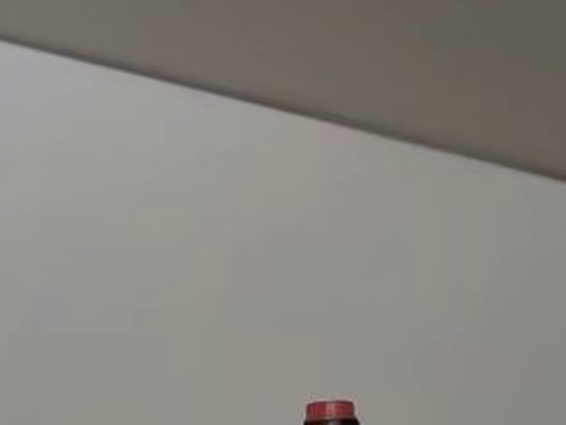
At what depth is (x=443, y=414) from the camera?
23.5cm

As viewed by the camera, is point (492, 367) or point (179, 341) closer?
point (492, 367)

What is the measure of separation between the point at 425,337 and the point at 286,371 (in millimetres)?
47

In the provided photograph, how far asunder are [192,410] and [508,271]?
0.377ft

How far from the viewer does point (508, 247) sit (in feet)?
0.854

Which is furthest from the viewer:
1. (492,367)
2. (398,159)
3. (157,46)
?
(157,46)

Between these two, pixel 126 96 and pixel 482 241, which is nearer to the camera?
pixel 482 241

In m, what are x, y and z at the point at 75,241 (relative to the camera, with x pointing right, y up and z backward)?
(-0.078, -0.012, -0.295)

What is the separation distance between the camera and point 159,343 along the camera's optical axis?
26.6 cm

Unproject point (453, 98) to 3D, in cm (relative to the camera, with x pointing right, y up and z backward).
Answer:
(5.7, 3.7, -26.1)

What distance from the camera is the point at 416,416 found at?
23.6cm

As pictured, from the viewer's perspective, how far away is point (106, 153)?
0.314 metres

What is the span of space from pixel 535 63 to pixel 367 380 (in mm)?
110

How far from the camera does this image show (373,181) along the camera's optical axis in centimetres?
28.5

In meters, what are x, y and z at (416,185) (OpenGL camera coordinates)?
(0.048, 0.009, -0.280)

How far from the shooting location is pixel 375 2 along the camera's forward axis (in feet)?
0.794

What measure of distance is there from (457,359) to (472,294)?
24mm

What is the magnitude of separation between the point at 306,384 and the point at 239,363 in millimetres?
25

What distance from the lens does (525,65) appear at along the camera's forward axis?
234 millimetres

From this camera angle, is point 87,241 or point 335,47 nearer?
point 335,47

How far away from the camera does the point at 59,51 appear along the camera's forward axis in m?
0.347

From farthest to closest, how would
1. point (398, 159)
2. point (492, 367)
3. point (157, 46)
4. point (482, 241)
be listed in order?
1. point (157, 46)
2. point (398, 159)
3. point (482, 241)
4. point (492, 367)
